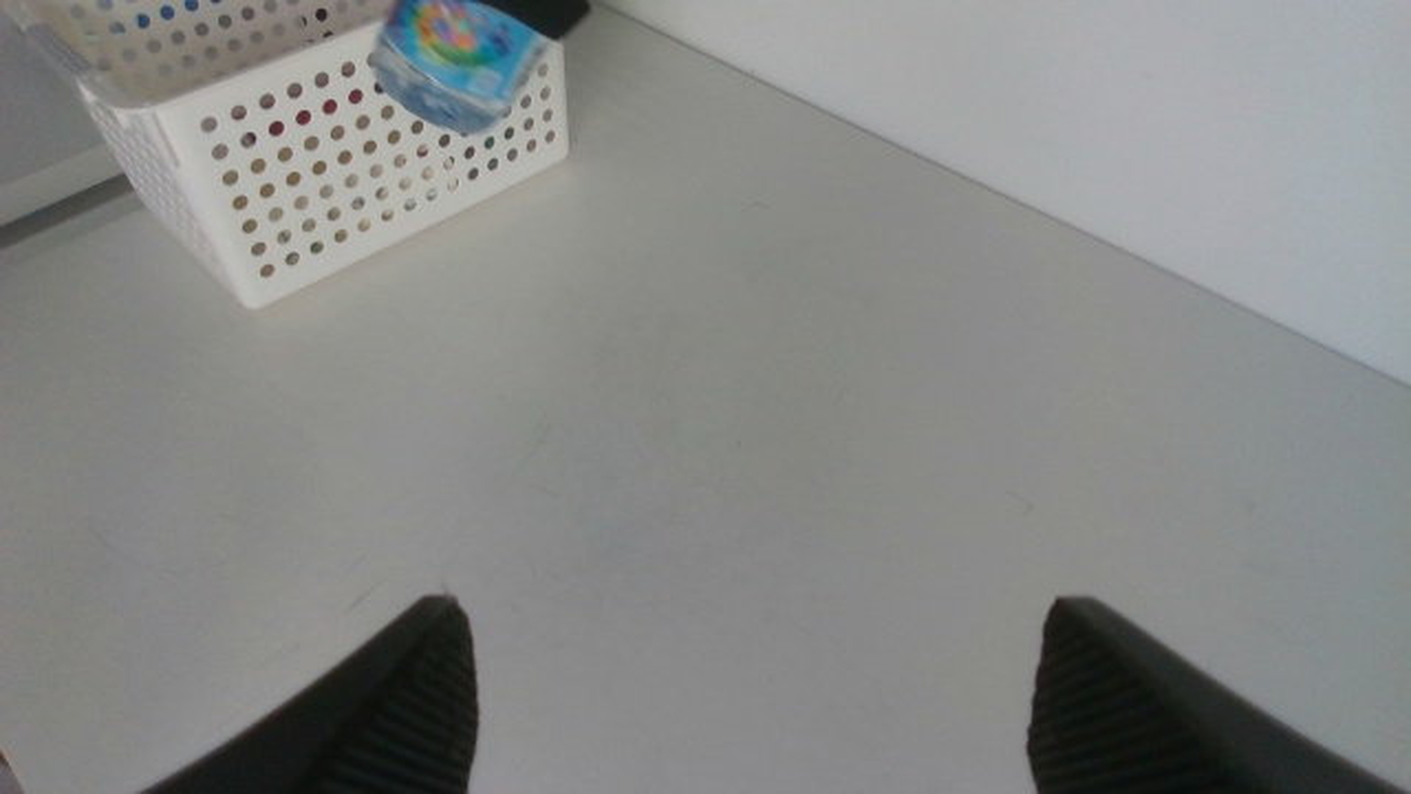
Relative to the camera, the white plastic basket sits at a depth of 519 millimeters.
